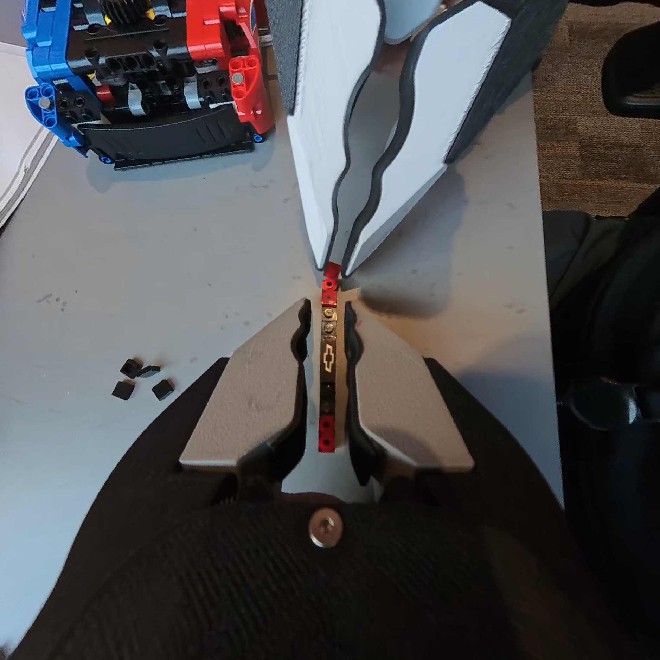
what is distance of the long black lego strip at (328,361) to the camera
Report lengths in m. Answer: 0.140m from the camera.
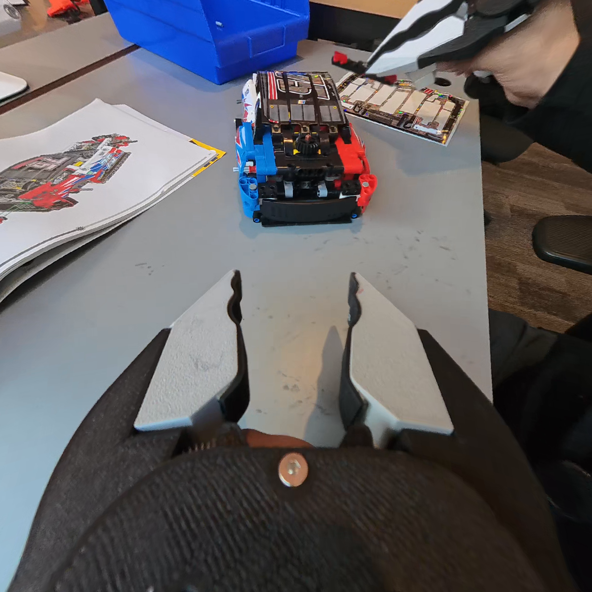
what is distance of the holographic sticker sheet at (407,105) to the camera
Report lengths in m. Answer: 0.377m from the camera.
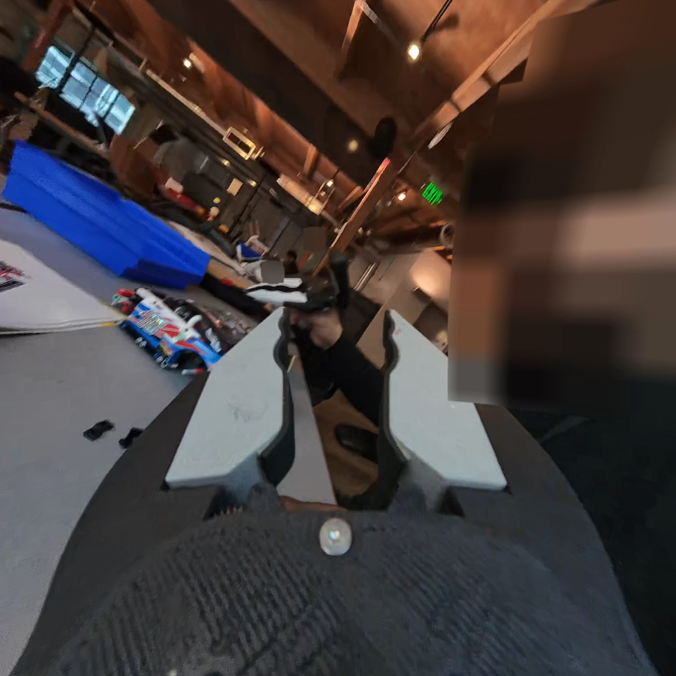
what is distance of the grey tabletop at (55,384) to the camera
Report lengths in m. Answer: 0.220m from the camera.
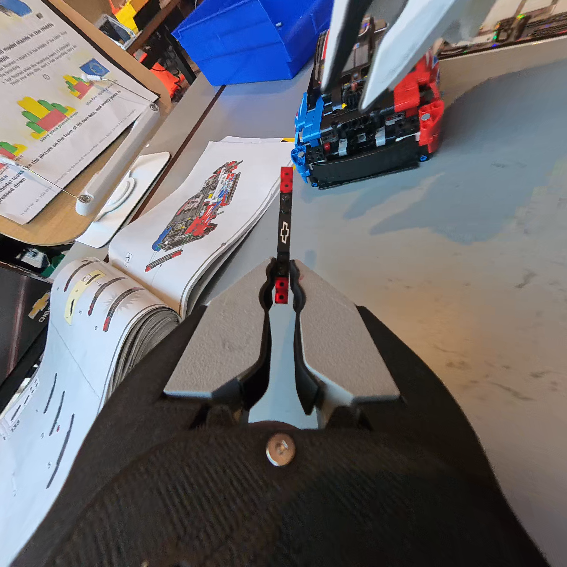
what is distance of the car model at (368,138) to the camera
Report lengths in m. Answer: 0.211m from the camera.
